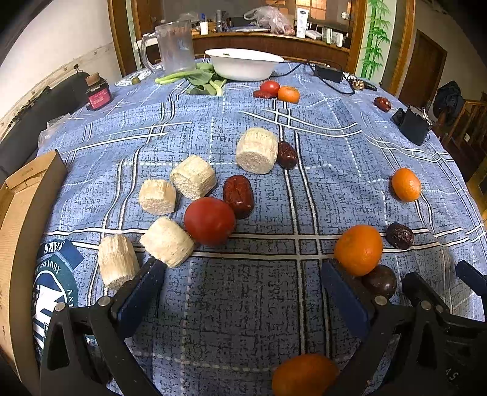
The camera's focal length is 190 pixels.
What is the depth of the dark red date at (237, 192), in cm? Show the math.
Real size: about 3.1 cm
Edges: (235, 175), (241, 218)
Apparent size = sqrt((241 - 235)^2 + (218 - 175)^2) = 43 px
Depth = focal length * real size / apparent size = 190 * 3.1 / 43 = 13.7 cm
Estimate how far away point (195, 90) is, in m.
0.230
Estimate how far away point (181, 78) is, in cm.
32.3
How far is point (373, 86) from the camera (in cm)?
35.9
